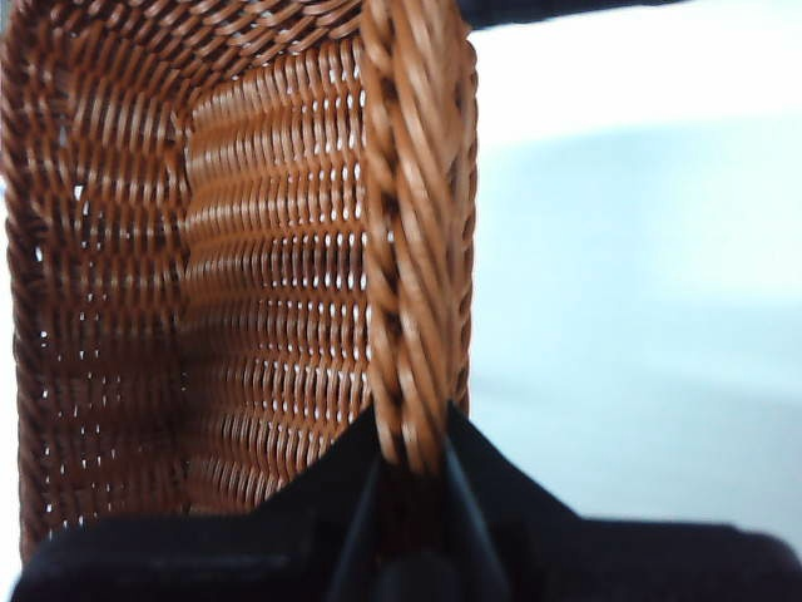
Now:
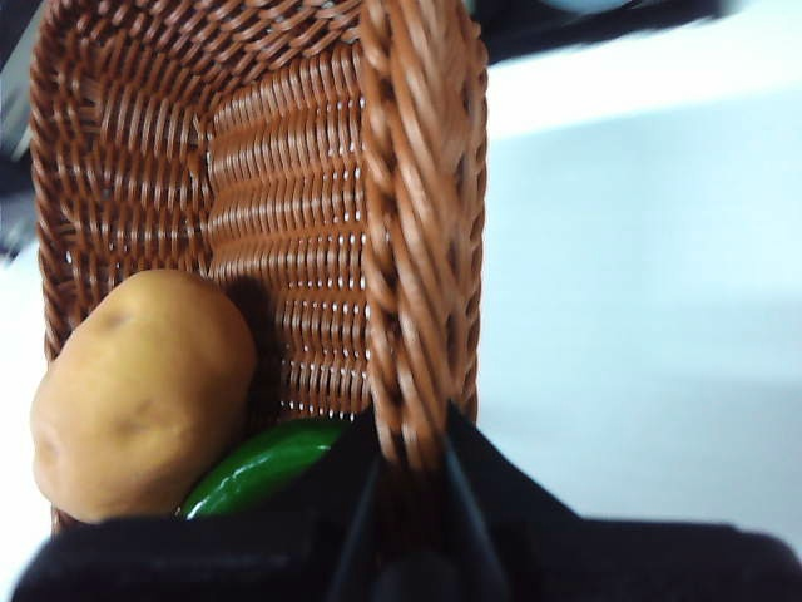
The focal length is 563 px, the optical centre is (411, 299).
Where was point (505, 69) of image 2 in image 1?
[562, 24]
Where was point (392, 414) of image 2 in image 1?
moved
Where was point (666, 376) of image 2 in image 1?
[718, 358]
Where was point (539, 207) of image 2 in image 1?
[590, 172]
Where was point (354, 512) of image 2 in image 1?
on the gripper
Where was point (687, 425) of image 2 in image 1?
[738, 410]
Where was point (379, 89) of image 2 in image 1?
moved
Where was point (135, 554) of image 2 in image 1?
on the gripper
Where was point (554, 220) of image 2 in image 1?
[606, 186]
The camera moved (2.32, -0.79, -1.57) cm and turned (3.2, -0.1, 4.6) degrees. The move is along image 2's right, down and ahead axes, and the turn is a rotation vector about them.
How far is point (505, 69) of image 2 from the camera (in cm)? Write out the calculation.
In image 1: (562, 24)
Lens distortion: small
Corrected for the turn = (562, 24) rotated by (-3.2, 0.1, -4.6) degrees = (538, 51)
Disparity in x = 538 − 505 = 33 px
Pixels from centre = 538 − 411 = 127 px
Depth = (focal length × move right − pixels from centre × move ahead) ÷ disparity = (563 × 2.32 − 127 × (-1.57)) ÷ 33 = (1306.16 − (-199.39)) ÷ 33 = 1505.55 ÷ 33 = 45.6 cm
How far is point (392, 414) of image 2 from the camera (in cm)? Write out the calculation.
In image 1: it moved, so can't triangulate
Estimated depth ≈ 10.6 cm
